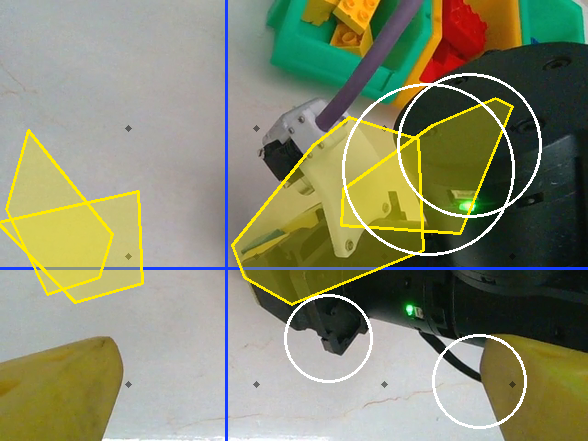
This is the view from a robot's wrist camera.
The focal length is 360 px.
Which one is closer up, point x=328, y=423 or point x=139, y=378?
point x=139, y=378
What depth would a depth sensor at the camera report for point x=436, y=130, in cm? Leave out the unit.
10.6
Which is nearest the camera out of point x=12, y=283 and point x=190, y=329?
point x=12, y=283
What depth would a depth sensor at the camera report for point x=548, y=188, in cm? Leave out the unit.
9.0
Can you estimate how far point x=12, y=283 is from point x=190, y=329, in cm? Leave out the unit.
11.1
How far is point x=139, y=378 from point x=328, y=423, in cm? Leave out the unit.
15.3
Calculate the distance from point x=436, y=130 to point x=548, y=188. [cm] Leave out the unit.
3.3
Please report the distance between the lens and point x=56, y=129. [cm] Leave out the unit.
23.7
